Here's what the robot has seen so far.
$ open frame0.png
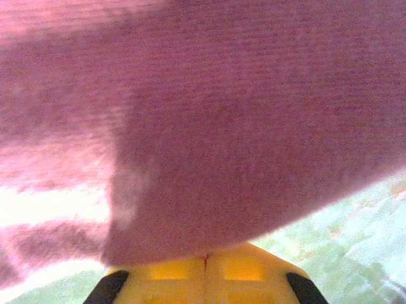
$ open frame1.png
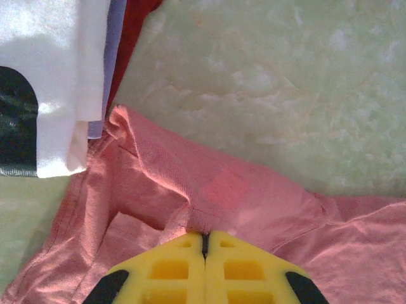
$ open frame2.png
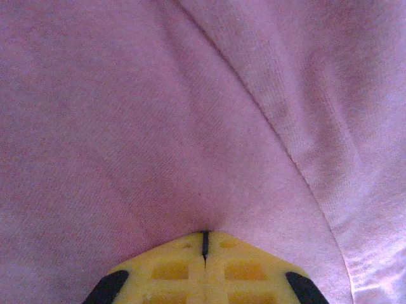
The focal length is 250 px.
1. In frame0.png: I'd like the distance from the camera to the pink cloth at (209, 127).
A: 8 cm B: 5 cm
A
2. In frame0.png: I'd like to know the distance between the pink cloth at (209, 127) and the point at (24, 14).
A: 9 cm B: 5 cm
B
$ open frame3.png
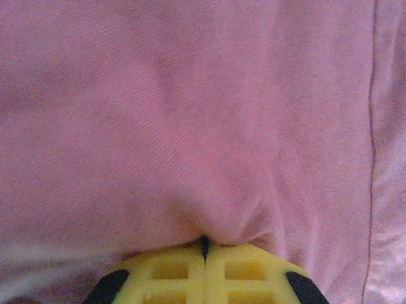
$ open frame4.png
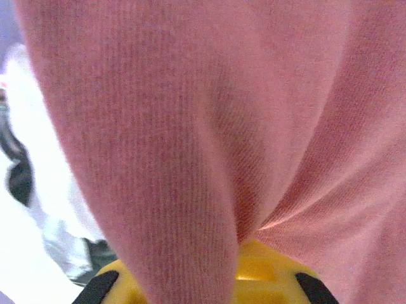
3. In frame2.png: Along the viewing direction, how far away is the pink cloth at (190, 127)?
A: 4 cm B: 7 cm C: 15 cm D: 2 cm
B
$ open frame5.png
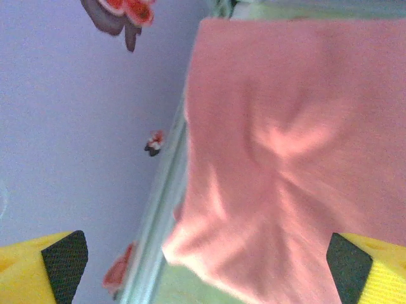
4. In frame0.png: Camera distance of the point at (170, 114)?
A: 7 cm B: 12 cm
A
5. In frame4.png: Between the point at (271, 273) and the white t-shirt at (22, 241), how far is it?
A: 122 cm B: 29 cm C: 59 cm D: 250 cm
B
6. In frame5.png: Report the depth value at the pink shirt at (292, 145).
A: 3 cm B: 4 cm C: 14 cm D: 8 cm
C
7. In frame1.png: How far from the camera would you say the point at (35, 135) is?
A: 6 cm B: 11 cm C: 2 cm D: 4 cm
B
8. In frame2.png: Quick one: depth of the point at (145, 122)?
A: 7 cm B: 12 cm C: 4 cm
A
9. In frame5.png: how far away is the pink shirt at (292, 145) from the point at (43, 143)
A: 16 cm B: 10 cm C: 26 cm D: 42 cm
A
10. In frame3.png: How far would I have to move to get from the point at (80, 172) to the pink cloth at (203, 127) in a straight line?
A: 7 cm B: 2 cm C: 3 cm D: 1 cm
C
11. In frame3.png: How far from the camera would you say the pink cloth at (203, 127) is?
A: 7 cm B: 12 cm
A
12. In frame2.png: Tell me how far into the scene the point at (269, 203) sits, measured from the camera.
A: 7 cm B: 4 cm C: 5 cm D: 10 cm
D
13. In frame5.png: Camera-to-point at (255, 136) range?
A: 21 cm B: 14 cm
B
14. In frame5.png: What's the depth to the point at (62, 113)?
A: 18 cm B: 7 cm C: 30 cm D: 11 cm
A
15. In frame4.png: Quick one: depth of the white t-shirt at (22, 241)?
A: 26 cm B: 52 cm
A
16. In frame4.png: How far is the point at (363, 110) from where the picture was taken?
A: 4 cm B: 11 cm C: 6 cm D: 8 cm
B
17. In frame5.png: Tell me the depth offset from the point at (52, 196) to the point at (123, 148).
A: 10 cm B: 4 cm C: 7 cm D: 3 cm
C
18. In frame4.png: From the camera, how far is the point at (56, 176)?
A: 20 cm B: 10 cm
A
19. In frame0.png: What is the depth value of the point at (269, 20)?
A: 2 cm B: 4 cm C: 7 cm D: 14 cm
C
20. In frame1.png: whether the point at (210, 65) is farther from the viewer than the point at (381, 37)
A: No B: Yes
A
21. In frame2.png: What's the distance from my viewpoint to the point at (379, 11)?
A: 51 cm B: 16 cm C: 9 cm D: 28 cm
C
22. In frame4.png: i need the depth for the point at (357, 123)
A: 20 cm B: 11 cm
B
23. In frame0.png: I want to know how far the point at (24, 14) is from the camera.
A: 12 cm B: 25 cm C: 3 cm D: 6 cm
D
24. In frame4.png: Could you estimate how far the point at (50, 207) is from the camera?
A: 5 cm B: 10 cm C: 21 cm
C
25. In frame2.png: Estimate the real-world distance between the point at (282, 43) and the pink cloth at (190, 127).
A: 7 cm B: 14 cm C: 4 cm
C
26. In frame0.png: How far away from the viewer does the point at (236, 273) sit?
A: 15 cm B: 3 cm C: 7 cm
C
